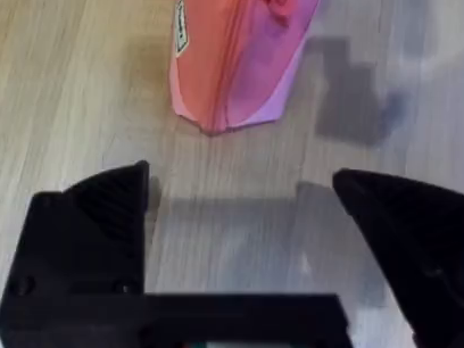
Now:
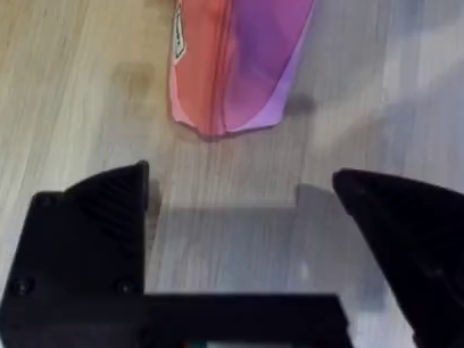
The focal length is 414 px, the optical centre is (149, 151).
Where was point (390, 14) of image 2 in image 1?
[394, 5]
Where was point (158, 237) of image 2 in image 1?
[158, 230]
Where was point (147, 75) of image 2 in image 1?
[147, 66]
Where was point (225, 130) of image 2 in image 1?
[227, 125]
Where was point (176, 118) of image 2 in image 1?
[177, 112]
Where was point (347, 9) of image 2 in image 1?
[350, 0]
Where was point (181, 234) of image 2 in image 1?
[181, 228]
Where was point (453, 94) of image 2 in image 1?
[456, 87]
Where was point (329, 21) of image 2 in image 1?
[331, 12]
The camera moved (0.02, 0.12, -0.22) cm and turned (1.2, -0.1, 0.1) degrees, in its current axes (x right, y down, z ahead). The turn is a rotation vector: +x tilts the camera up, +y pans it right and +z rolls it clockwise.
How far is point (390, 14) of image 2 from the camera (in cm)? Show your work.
In image 1: (394, 5)
Lens distortion: small
With the camera's turn undone = (394, 5) rotated by (-1.2, 0.1, -0.1) degrees = (393, 14)
Disparity in x = 393 - 390 = 3 px, too small to triangulate
Depth by eye: about 30.6 cm
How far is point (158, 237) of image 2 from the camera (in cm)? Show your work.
In image 1: (158, 230)
Lens distortion: small
With the camera's turn undone = (158, 230) rotated by (-1.2, 0.1, -0.1) degrees = (159, 239)
Disparity in y = 239 - 237 = 2 px, too small to triangulate
Depth by eye: about 28.7 cm
